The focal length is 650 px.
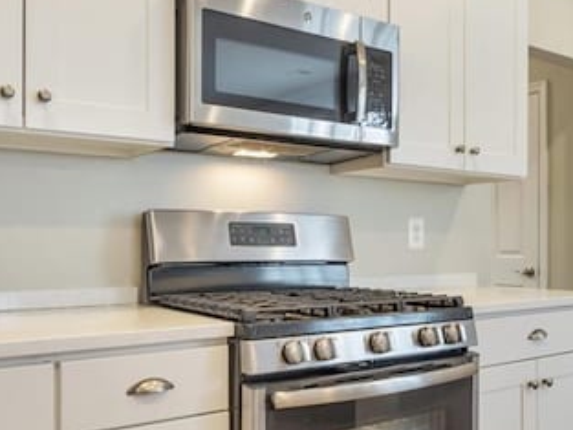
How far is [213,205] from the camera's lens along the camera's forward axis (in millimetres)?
2138

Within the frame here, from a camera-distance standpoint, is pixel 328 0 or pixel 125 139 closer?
pixel 125 139

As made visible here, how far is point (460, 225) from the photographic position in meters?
2.81

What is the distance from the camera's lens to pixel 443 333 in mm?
1786

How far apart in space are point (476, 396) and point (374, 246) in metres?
0.80

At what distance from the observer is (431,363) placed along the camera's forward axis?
176 cm

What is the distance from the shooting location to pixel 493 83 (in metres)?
2.45

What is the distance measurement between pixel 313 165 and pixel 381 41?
1.71 ft

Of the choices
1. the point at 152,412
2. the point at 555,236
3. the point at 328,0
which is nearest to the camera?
the point at 152,412

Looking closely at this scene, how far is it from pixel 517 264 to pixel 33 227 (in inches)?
122

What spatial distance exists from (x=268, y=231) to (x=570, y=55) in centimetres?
212

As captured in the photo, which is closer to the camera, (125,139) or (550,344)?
(125,139)

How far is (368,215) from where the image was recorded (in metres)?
2.52

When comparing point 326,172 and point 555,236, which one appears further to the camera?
point 555,236

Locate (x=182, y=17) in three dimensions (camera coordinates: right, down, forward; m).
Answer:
(-0.27, -0.52, 1.75)

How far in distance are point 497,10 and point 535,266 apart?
6.58 ft

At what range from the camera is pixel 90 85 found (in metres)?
1.65

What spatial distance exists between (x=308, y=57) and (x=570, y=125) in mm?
2495

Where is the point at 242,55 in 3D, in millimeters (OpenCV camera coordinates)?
(-120, -441, 1827)

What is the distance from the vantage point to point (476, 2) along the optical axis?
2.40 meters

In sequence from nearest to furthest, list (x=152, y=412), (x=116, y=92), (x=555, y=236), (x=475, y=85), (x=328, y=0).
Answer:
(x=152, y=412) < (x=116, y=92) < (x=328, y=0) < (x=475, y=85) < (x=555, y=236)

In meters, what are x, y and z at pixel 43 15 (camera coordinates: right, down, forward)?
(-0.57, -0.47, 1.58)

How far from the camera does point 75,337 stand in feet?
4.27
